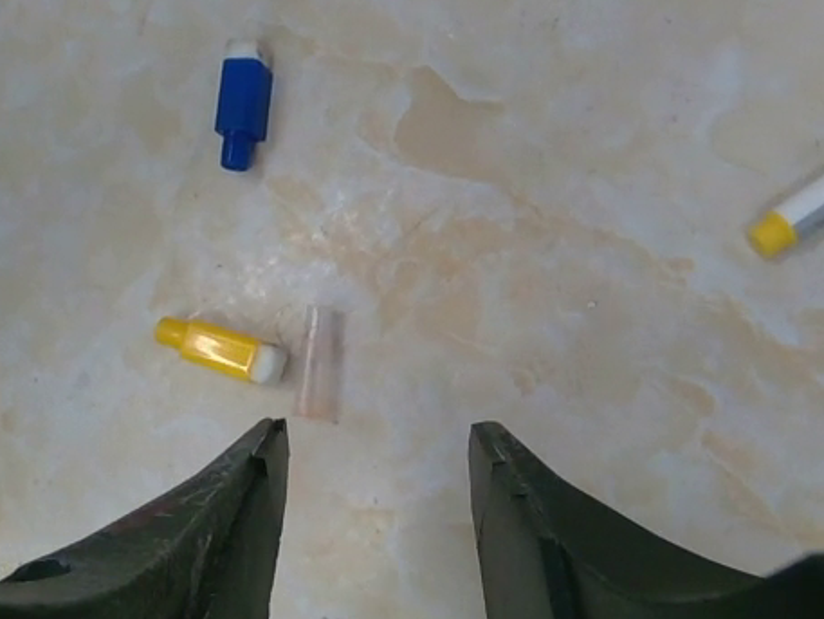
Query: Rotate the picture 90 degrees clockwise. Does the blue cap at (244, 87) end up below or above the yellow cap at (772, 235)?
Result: above
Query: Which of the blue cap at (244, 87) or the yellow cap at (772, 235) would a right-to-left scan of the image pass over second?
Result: the blue cap
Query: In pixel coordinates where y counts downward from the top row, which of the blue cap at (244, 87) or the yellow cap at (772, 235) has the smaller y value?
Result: the blue cap
